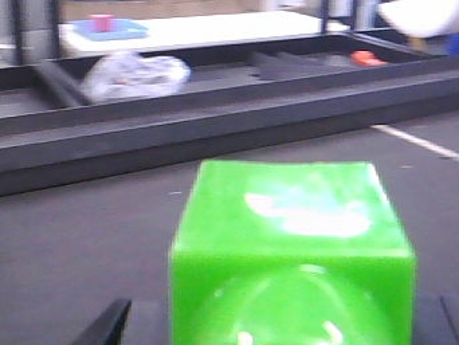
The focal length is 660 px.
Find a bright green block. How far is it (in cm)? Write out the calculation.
Position in the image: (293, 269)
Opposite edges: (172, 332), (410, 332)
Apparent size = 410 - 172 = 238 px
Physical size ≈ 3.5 cm
Distance = focal length · physical size / apparent size = 660 · 3.5 / 238 = 9.7 cm
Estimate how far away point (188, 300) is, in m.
0.10
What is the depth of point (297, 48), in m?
2.23
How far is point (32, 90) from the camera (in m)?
1.80
